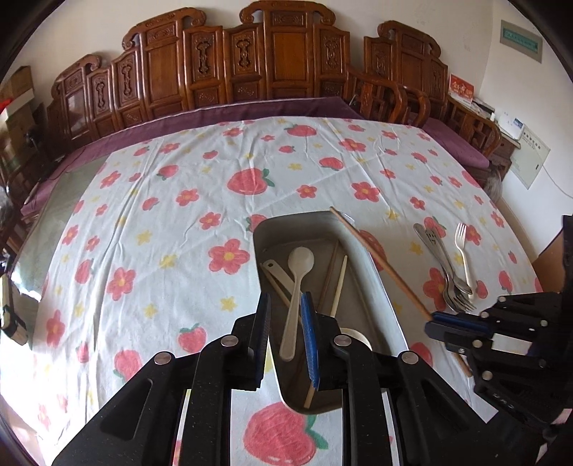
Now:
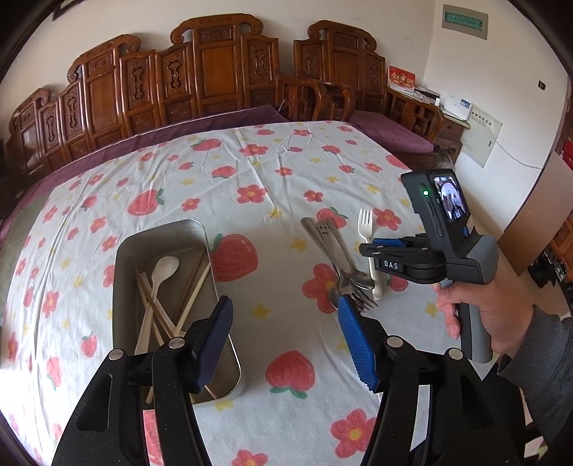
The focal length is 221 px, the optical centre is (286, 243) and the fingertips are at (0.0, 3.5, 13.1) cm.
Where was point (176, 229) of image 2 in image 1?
[315, 219]
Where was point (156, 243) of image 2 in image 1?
[286, 230]
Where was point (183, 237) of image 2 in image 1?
[317, 227]
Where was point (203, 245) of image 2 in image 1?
[336, 238]
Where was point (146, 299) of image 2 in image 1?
[283, 292]
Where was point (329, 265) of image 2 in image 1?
[439, 270]
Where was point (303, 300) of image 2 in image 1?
[425, 299]
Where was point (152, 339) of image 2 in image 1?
[300, 337]
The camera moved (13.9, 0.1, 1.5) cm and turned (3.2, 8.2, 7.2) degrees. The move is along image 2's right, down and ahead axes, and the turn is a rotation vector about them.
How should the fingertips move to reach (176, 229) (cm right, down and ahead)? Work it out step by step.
Same point in image 1: (315, 219)
Lens distortion: too large to triangulate
Depth by eye: about 25.8 cm
Right of the camera: about -14.1 cm
Down from the camera: about -1.8 cm
Offset = (right, down, depth) - fingertips = (-14.1, -1.8, 25.8) - (0.0, 3.5, 13.1) = (-14.1, -5.3, 12.7) cm
Between the fingers? no
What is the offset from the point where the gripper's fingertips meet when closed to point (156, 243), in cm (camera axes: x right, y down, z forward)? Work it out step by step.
Same point in image 1: (286, 230)
Lens distortion: too large to triangulate
Depth by eye: about 25.9 cm
Right of the camera: about -17.4 cm
Down from the camera: about 0.0 cm
Offset = (right, down, depth) - fingertips = (-17.4, 0.0, 25.9) - (0.0, 3.5, 13.1) = (-17.4, -3.5, 12.8) cm
Between the fingers? no
